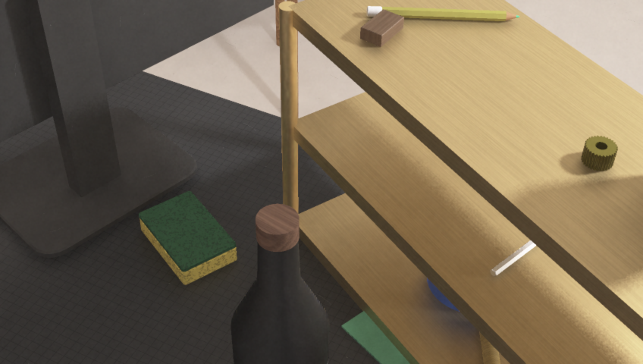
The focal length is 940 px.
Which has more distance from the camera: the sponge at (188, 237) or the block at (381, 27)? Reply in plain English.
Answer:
Looks like the sponge.
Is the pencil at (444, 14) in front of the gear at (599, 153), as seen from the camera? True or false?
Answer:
false
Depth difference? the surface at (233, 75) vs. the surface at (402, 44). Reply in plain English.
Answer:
Depth difference is 196.7 centimetres.
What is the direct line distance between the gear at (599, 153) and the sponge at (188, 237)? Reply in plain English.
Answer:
They're about 47.7 centimetres apart.
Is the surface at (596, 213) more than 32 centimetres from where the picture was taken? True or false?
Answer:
true
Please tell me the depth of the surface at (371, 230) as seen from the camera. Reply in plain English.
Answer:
The surface at (371, 230) sits about 103.4 centimetres away.
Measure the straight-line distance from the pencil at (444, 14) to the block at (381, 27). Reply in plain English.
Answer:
About 6.6 centimetres apart.
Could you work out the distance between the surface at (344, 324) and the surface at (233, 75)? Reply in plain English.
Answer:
approx 190.7 centimetres
